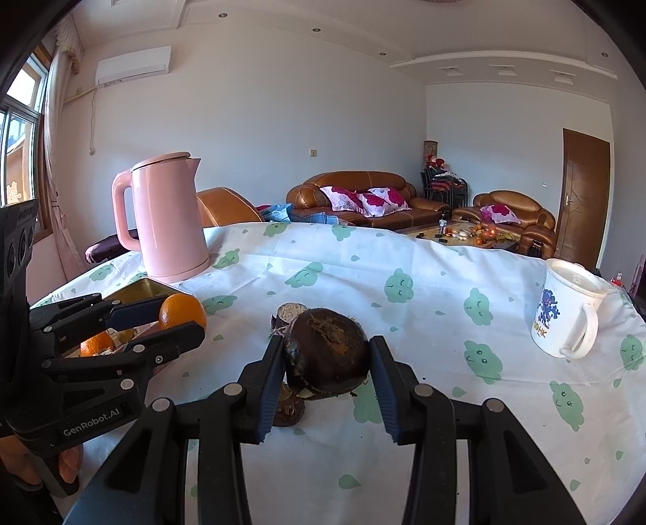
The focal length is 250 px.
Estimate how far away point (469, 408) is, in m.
0.066
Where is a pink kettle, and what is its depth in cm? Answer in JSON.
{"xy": [171, 243], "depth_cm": 37.3}
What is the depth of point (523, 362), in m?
0.196
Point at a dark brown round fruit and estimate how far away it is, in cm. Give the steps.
Location: (326, 347)
Endpoints: (285, 355), (369, 352)
Apparent size = sqrt((369 - 285)**2 + (355 - 352)**2) = 84 px
Actual size ~ 3.8 cm
Depth = focal length * actual size / apparent size = 250 * 3.8 / 84 = 11.3 cm
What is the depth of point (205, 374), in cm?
20.5
